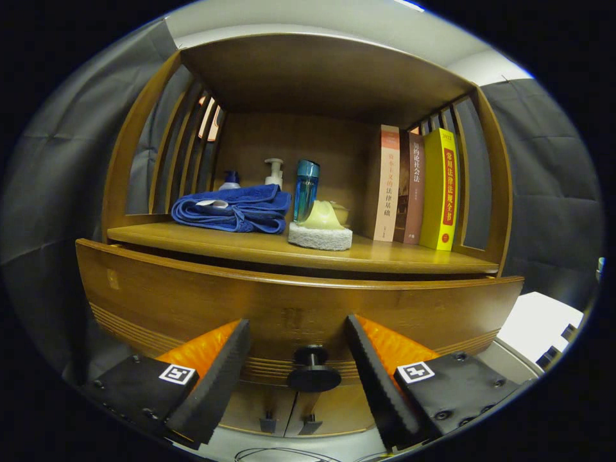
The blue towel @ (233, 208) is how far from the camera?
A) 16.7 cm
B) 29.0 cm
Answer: B)
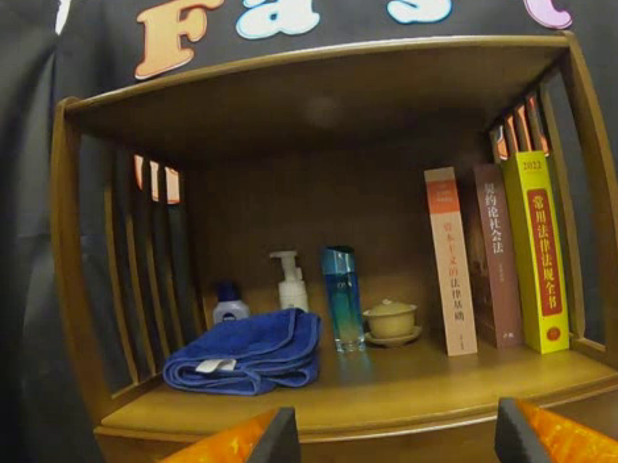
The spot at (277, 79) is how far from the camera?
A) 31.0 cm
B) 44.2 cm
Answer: B)
